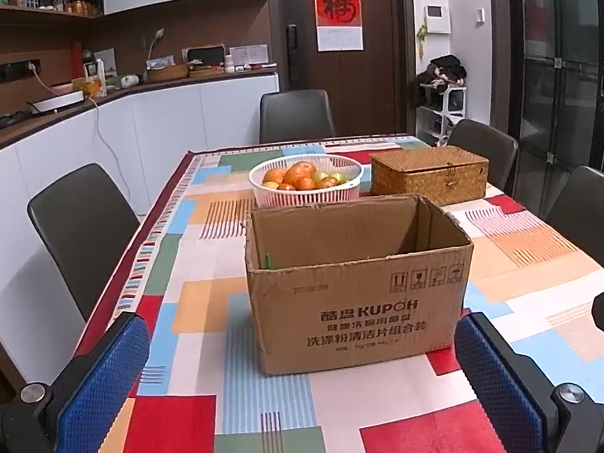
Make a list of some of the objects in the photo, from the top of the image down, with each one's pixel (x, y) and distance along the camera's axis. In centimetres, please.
1. white wall intercom: [437, 20]; 223.1 cm
2. dark gray chair: [305, 114]; 189.0 cm
3. white storage rack: [434, 126]; 238.3 cm
4. dark gray chair: [501, 149]; 92.1 cm
5. woven wicker box: [445, 175]; 75.3 cm
6. white plastic fruit basket: [265, 197]; 76.3 cm
7. dark gray chair: [85, 223]; 87.4 cm
8. brown cardboard box: [368, 280]; 34.4 cm

